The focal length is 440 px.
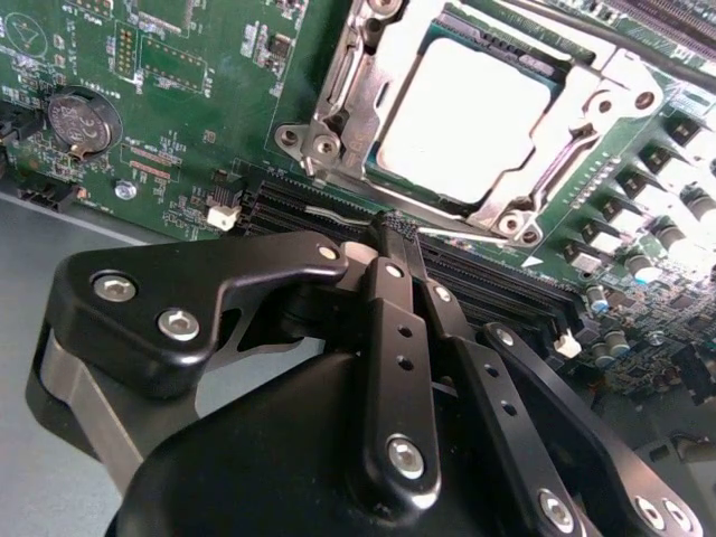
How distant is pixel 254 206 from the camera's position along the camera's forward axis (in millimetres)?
155

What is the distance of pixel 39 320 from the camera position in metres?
0.142

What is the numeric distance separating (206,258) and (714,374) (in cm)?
21.2

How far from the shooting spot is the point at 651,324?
19.0cm

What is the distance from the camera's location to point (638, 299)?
0.181m

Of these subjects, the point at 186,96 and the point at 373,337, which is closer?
the point at 373,337

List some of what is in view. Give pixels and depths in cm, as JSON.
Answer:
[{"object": "closed cpu cover", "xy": [373, 112], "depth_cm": 13.2}]

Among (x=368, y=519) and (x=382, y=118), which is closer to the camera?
(x=368, y=519)

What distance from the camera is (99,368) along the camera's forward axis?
0.069 meters

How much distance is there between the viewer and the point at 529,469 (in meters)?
0.070

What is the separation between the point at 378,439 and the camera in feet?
0.209

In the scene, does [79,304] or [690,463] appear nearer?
[79,304]

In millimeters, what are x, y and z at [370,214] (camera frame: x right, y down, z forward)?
(5, -19, 165)

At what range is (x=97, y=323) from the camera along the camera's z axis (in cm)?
6.7

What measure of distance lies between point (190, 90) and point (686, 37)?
0.471 feet

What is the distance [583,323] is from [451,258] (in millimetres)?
56

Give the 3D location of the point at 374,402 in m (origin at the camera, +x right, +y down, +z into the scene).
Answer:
(0.003, 0.022, 0.070)

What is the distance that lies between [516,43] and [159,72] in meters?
0.108
